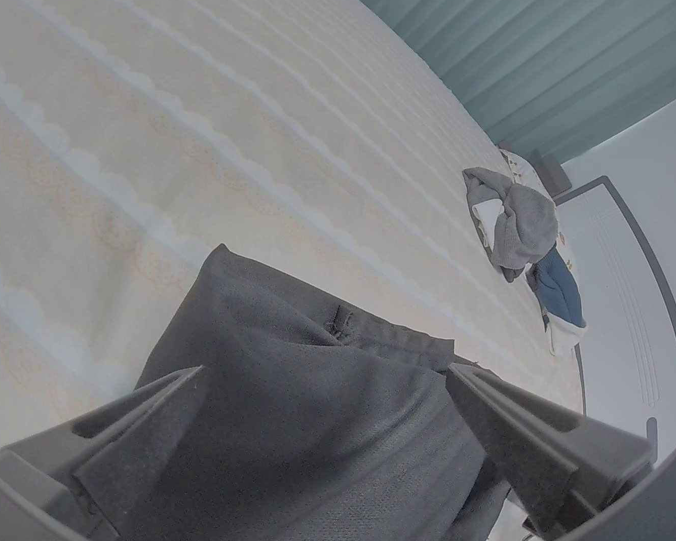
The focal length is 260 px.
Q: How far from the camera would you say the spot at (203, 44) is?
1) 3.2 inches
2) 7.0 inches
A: 2
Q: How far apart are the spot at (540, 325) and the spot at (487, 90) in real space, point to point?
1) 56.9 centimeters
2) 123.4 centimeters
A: 2
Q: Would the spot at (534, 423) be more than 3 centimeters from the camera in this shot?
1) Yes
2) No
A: 1
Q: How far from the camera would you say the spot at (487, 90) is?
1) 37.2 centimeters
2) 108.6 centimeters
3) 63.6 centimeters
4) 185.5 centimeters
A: 2
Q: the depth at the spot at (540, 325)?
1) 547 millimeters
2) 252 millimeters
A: 1
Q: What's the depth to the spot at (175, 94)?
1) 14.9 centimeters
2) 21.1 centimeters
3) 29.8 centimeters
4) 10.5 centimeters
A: 1
